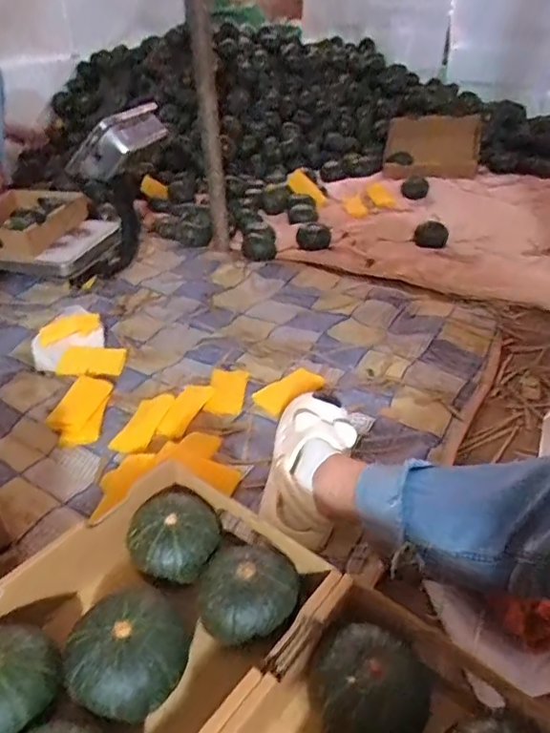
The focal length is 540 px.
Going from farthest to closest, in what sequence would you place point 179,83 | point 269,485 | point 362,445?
point 179,83, point 362,445, point 269,485

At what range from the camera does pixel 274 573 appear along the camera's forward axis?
48.0 cm

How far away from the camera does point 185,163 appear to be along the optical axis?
1742 millimetres

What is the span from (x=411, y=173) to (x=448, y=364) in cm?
96.8

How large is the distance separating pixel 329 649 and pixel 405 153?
162.1cm

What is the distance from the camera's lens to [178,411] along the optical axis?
911mm

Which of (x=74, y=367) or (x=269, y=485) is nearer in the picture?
(x=269, y=485)

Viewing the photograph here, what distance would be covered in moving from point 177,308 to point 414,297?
0.55 meters

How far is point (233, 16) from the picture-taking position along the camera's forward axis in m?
1.85

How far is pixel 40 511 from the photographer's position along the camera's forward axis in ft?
2.51

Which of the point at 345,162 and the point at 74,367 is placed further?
the point at 345,162

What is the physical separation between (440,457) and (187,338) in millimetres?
564

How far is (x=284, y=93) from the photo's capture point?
5.986 feet

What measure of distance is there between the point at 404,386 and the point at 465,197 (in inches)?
35.52

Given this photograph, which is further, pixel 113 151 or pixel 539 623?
pixel 113 151

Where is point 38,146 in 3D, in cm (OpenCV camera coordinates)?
(-78.6, -73.2, 179.6)

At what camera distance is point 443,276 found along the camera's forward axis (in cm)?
132.1

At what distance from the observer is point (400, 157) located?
5.718 feet

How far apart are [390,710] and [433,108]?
1.71m

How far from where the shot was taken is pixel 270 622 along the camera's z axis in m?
0.45

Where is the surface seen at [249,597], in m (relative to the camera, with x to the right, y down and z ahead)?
(-0.022, 0.198, 0.462)

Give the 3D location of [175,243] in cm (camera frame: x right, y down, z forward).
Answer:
(-26.9, -33.1, 145.7)

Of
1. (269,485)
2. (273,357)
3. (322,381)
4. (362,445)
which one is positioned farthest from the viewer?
(273,357)
